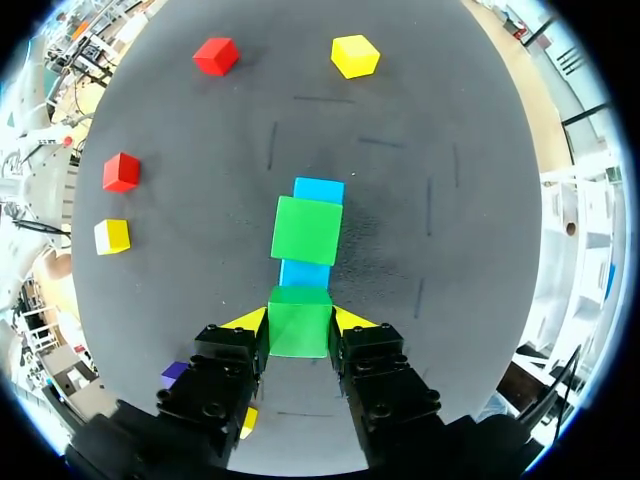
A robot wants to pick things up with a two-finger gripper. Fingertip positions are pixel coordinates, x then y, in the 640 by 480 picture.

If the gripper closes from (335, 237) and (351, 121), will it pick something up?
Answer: No

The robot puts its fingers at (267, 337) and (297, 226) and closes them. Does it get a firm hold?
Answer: No

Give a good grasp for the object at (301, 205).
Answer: [[266, 224], [352, 237]]

